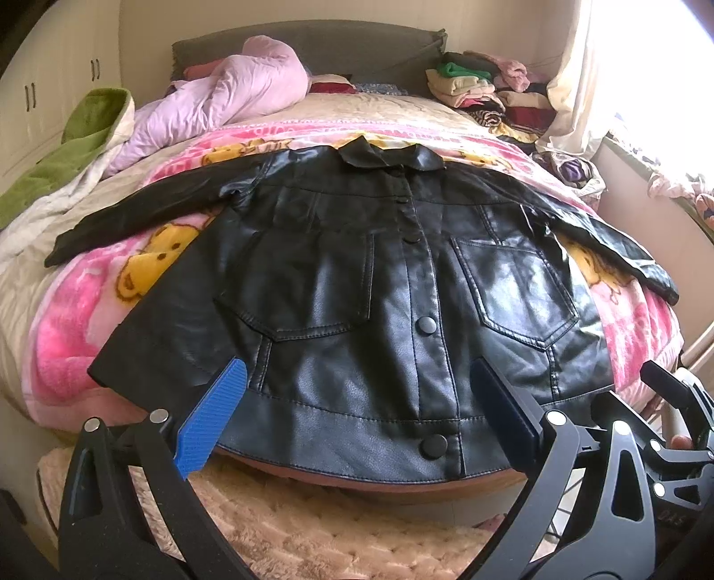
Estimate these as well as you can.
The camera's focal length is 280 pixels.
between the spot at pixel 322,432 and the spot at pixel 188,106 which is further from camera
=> the spot at pixel 188,106
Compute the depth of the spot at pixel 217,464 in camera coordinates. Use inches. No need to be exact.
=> about 5 inches
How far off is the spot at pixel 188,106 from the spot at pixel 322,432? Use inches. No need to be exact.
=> about 41 inches
